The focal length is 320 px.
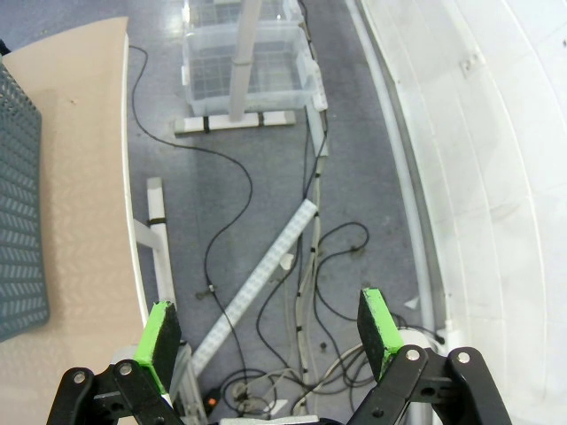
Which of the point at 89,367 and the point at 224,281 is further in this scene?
the point at 224,281

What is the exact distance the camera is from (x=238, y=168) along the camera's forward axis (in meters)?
1.25

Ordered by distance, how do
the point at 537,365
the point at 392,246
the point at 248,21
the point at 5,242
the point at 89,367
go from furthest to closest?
the point at 392,246
the point at 537,365
the point at 248,21
the point at 89,367
the point at 5,242

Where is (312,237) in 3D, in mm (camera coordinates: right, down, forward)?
(113, 65, 1262)

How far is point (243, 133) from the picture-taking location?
128.0 cm

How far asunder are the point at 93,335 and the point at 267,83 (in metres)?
1.28

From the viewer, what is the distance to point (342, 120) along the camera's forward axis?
1.38 m

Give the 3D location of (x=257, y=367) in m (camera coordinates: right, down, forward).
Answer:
(-0.101, 0.565, 1.156)

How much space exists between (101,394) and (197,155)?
4.053 feet

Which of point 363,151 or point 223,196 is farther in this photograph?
point 363,151

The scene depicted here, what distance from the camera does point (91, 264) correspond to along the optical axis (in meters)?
0.31

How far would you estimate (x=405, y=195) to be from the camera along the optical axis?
135.9 centimetres

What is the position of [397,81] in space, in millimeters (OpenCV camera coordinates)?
(538, -664, 1355)

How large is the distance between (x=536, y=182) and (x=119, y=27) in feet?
3.51

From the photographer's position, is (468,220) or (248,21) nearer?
(248,21)

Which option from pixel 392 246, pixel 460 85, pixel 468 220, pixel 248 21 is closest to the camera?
pixel 248 21

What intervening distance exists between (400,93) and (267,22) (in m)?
0.69

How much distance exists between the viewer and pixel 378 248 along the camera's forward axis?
130.8cm

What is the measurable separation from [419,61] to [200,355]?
4.875ft

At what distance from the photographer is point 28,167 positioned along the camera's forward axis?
28.5 centimetres

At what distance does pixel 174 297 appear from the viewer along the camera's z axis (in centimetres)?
111.8

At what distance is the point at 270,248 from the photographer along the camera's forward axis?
4.014ft

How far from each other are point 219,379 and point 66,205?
1.03m
